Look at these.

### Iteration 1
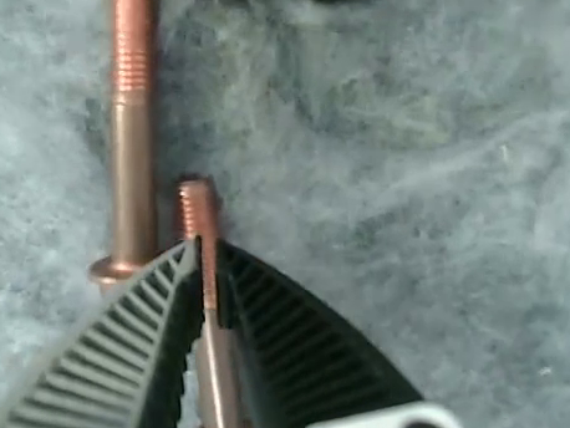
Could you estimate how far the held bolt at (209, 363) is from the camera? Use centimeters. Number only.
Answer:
13.2
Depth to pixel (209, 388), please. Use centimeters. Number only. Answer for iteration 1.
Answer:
13.4

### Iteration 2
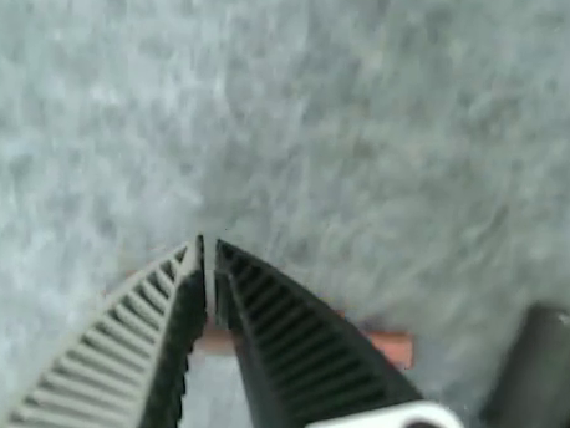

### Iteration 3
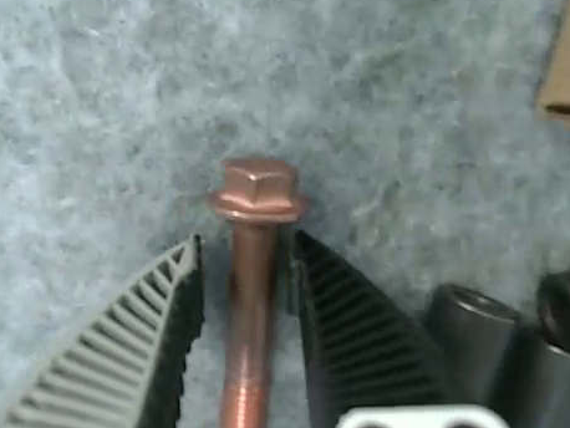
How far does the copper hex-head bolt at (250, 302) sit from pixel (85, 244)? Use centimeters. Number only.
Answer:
3.7
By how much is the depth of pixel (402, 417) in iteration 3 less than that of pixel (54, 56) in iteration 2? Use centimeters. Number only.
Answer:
4.7

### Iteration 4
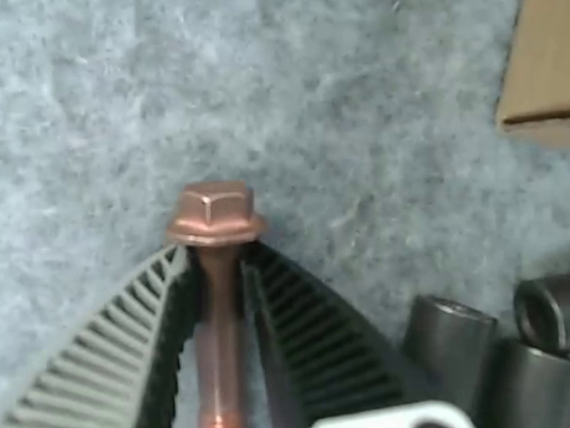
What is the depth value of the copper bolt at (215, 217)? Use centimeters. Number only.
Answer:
10.4

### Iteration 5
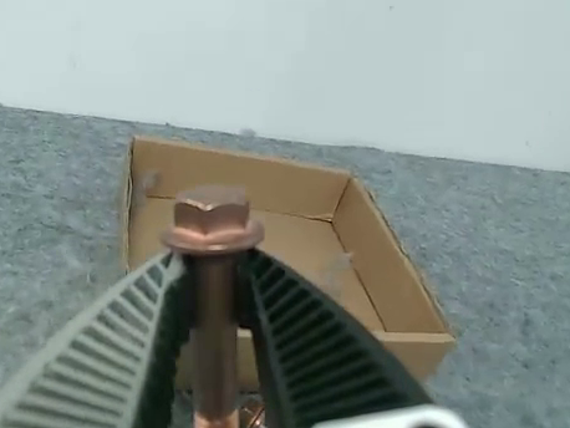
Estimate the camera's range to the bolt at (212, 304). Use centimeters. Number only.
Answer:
10.9
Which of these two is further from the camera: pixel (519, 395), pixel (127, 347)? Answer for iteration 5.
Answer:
pixel (519, 395)
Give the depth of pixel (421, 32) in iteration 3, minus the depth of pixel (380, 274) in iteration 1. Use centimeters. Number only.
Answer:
-2.1
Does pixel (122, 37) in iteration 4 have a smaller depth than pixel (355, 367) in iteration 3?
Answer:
No
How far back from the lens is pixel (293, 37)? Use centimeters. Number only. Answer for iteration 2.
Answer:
12.6
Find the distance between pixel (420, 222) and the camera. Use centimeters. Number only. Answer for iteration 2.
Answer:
13.4
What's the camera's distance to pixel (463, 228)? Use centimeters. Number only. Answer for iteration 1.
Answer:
13.8
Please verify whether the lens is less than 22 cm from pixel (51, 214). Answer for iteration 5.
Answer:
No
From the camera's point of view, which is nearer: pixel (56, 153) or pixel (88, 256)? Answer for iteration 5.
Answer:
pixel (88, 256)
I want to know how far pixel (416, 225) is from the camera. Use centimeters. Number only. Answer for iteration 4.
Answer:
13.2
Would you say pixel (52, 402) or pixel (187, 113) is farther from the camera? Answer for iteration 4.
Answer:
pixel (187, 113)
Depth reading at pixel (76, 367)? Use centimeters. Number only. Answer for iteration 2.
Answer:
8.8
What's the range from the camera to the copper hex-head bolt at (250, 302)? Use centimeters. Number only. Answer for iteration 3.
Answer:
11.3
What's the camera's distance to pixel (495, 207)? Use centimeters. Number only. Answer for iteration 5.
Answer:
53.6
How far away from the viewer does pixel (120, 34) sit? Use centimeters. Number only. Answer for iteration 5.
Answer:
39.6
